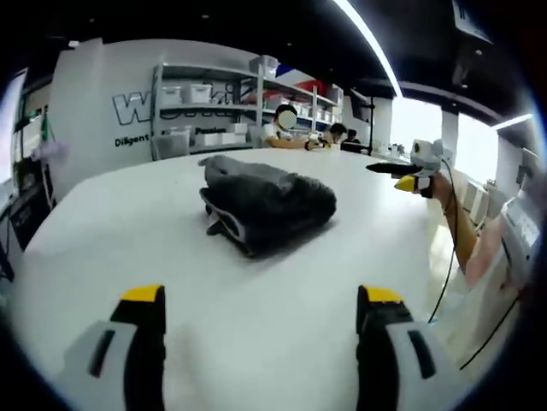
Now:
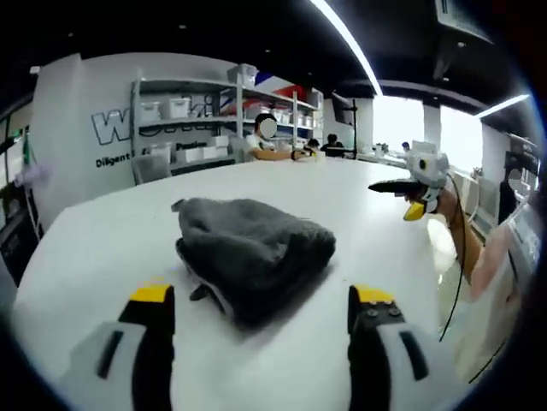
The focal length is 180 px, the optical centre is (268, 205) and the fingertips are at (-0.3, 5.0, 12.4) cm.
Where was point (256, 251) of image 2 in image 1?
[269, 180]
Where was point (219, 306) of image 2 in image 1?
[230, 238]
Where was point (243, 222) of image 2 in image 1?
[258, 171]
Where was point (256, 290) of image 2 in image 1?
[266, 212]
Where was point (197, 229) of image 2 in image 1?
[221, 174]
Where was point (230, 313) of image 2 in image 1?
[242, 234]
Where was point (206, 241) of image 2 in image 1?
[228, 180]
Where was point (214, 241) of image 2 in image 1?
[234, 179]
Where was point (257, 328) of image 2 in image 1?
[264, 256]
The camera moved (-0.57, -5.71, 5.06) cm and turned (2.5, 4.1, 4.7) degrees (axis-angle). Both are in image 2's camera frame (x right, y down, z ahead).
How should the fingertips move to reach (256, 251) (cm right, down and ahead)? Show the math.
Same point in image 1: (269, 180)
Lens distortion: small
Without the rotation = (269, 180) rotated by (-2.5, -4.1, -4.7) degrees = (254, 188)
Disparity in y = 188 - 251 = -63 px
Pixels from centre = 188 - 205 = -17 px
Depth = (focal length · move down - pixels from centre · move ahead) / disparity = (180 · (-5.71) - (-17) · 5.06) / (-63) = (-1027.8 - (-86.02)) / (-63) = -941.78 / (-63) = 14.9 cm
Right of the camera = (x - centre x) · depth / focal length = (256 - 268) · 14.9 / 180 = -1.0 cm
Down from the camera = (y - centre y) · depth / focal length = (251 - 205) · 14.9 / 180 = 3.8 cm
From the fingertips = (right, down, depth) - fingertips = (-1.0, 3.8, 14.9) - (-0.3, 5.0, 12.4) = (-0.7, -1.2, 2.5) cm
Would the fingertips close on that exact spot? no
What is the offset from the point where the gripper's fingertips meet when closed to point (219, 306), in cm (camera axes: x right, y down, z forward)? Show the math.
Same point in image 1: (230, 238)
Lens distortion: too large to triangulate
Depth by eye ≈ 18.6 cm
Right of the camera ≈ -6.0 cm
Down from the camera ≈ 12.0 cm
From the fingertips = (right, down, depth) - fingertips = (-6.0, 12.0, 18.6) - (-0.3, 5.0, 12.4) = (-5.7, 7.0, 6.2) cm
Would the fingertips close on that exact spot? no
